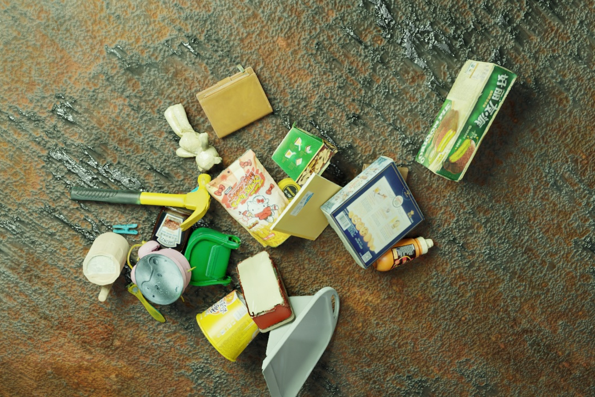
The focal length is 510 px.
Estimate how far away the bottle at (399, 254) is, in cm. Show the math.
Edges: (373, 266), (431, 238)
Physical span ≈ 14.8 cm
Apparent span = √((431 - 373)² + (266 - 238)²) = 64 px
Depth = focal length · physical span / apparent span = 510 · 14.8 / 64 = 117.9 cm
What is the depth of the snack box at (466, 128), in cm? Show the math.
Edges: (495, 64), (436, 174)
Physical span ≈ 26.2 cm
Apparent span = √((495 - 436)² + (174 - 64)²) = 125 px
Depth = focal length · physical span / apparent span = 510 · 26.2 / 125 = 106.9 cm
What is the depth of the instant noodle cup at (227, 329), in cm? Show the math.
Edges: (203, 311), (235, 361)
Physical span ≈ 13.7 cm
Apparent span = √((235 - 203)² + (361 - 311)²) = 59 px
Depth = focal length · physical span / apparent span = 510 · 13.7 / 59 = 118.4 cm
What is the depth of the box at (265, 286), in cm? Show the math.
Edges: (251, 256), (277, 327)
Physical span ≈ 16.7 cm
Apparent span = √((277 - 251)² + (327 - 256)²) = 76 px
Depth = focal length · physical span / apparent span = 510 · 16.7 / 76 = 112.1 cm
